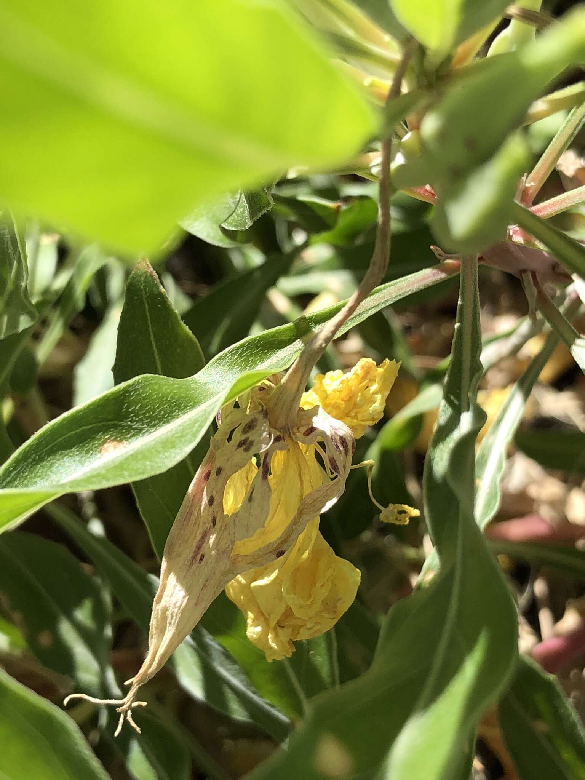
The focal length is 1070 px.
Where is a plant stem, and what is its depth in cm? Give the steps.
Pixel: (367, 285)
Edges: (289, 425), (414, 44)
Size in the image = √((414 - 289)² + (425 - 44)²) = 401 px
Physical size ≈ 5.3 cm
Distance from the camera = focal length · physical size / size in the image = 1070 · 5.3 / 401 = 14.1 cm
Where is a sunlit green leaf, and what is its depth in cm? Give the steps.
Pixel: (193, 652)
Edges: (55, 512), (275, 736)
Size in the image = √((275 - 55)² + (736 - 512)²) = 314 px
Physical size ≈ 6.1 cm
Distance from the camera = focal length · physical size / size in the image = 1070 · 6.1 / 314 = 20.8 cm
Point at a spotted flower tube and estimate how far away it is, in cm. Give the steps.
Pixel: (275, 497)
Edges: (135, 726), (411, 52)
Size in the image = √((411 - 135)² + (726 - 52)²) = 728 px
Physical size ≈ 10.4 cm
Distance from the camera = focal length · physical size / size in the image = 1070 · 10.4 / 728 = 15.3 cm
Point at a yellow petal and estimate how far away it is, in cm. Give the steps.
Pixel: (296, 594)
Edges: (247, 635), (342, 558)
Size in the image = √((342 - 247)² + (635 - 558)²) = 122 px
Physical size ≈ 1.8 cm
Distance from the camera = focal length · physical size / size in the image = 1070 · 1.8 / 122 = 15.8 cm
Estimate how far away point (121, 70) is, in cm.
9.4
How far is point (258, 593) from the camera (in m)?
0.16
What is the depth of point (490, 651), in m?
0.14
